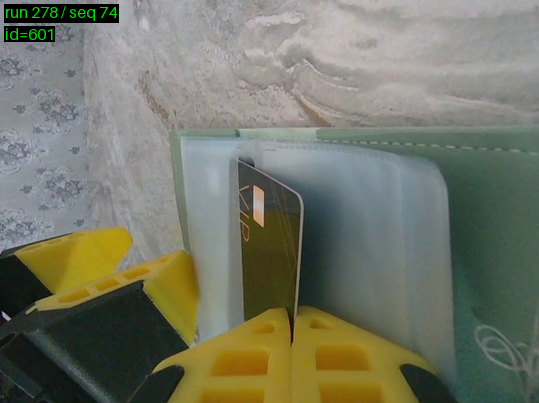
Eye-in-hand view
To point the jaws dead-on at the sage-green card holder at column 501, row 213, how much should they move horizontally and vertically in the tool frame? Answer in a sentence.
The alignment correction needed for the sage-green card holder at column 501, row 213 in the tool frame is 4 centimeters right and 4 centimeters up.
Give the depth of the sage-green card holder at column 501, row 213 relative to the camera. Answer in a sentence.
From the viewpoint of this photo, the sage-green card holder at column 501, row 213 is 6 centimeters away.
